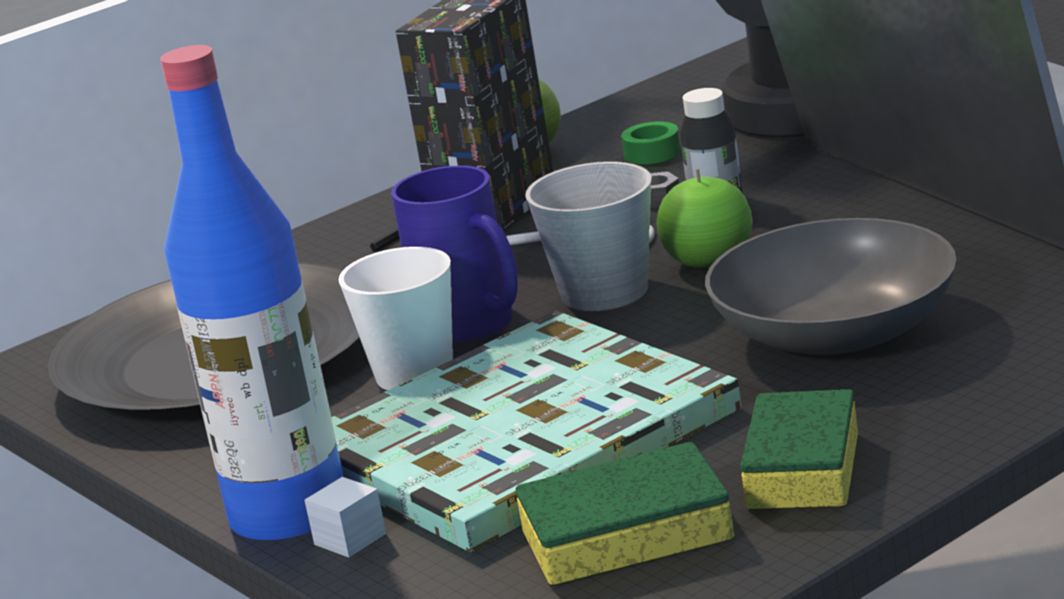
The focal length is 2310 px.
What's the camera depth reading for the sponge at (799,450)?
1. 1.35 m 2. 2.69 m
1
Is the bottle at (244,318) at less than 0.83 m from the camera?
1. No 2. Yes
1
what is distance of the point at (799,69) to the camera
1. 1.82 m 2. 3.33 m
1
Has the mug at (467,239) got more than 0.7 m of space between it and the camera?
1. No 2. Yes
2
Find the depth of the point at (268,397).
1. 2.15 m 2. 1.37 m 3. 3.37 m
2
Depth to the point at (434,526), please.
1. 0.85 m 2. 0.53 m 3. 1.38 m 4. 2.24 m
3
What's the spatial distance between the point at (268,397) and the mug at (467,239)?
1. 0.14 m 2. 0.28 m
2
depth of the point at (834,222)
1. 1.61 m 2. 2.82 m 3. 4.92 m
1
